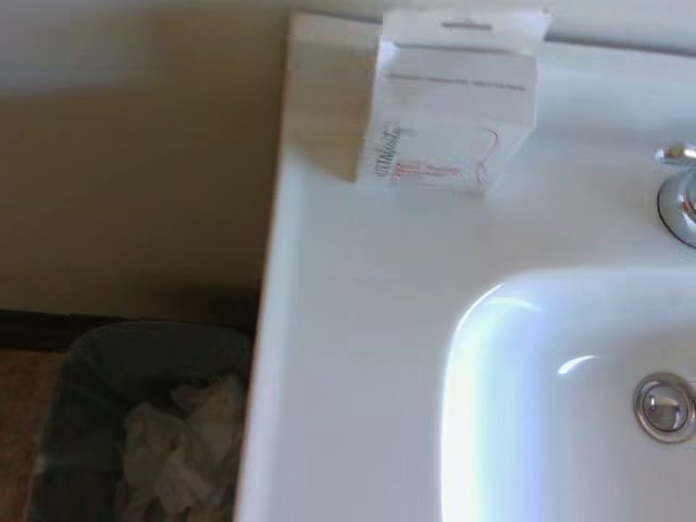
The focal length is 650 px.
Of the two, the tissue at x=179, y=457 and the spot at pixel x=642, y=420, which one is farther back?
the tissue at x=179, y=457
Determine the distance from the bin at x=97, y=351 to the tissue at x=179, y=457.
196 mm
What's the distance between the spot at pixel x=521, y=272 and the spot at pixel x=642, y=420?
203 mm
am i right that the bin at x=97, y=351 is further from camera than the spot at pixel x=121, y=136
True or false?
true
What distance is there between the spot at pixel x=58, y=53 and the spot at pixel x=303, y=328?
243 mm
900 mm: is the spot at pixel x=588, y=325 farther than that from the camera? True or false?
false
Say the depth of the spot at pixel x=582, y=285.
427 mm
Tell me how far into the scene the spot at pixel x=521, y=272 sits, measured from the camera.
403 mm
